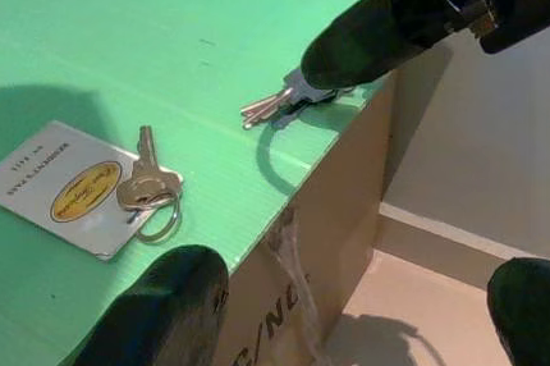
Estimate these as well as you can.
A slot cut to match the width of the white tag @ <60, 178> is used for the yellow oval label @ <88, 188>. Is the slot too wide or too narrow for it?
too wide

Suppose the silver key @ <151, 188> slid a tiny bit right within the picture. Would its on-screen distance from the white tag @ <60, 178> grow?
yes

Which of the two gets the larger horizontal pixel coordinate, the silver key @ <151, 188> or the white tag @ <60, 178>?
the silver key

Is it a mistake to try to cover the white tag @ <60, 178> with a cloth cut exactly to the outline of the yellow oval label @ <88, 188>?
yes

